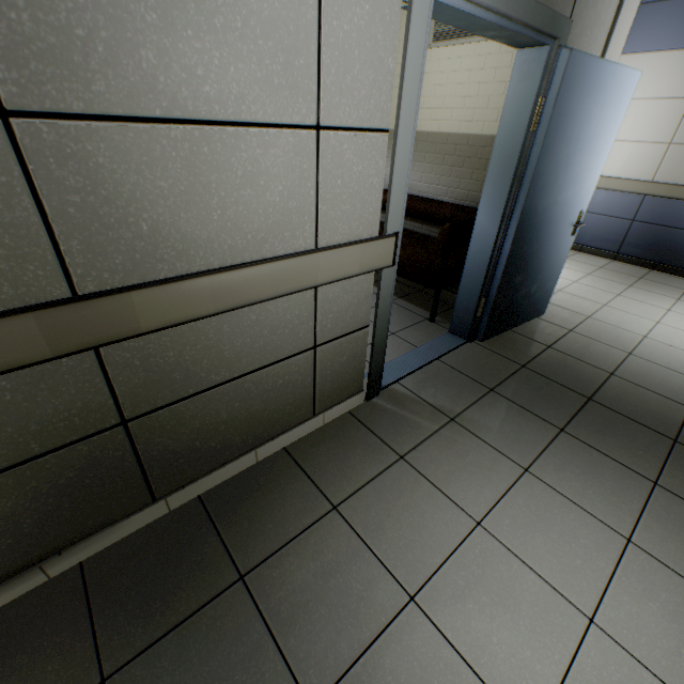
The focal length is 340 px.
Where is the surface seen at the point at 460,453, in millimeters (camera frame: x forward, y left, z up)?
(2033, -702, -664)

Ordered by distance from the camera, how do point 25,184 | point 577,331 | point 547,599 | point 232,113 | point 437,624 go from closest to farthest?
point 25,184 < point 232,113 < point 437,624 < point 547,599 < point 577,331

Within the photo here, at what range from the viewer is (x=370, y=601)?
1.38 metres

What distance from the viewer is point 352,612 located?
134cm

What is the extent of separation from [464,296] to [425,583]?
2.18 m

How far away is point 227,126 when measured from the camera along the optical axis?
1.11m

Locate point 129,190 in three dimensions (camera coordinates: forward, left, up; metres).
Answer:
(1.02, 0.63, 0.45)

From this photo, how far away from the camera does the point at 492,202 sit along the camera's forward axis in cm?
253

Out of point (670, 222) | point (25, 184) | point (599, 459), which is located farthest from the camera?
point (670, 222)

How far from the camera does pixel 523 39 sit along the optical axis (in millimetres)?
1885

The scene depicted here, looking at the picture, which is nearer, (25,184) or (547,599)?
(25,184)

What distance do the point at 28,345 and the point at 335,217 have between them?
46.8 inches

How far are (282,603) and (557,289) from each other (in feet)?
14.8

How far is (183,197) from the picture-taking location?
3.67 feet

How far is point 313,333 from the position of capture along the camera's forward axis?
5.88 ft

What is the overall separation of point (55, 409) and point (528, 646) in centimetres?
190

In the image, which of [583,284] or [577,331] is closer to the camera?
[577,331]

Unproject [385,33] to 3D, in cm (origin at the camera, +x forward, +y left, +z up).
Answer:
(132, -17, 119)

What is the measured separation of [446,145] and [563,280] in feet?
8.05

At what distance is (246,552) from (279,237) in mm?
1376

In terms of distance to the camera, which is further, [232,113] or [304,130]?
[304,130]

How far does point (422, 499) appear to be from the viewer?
1.77 meters

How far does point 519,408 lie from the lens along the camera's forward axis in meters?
2.39
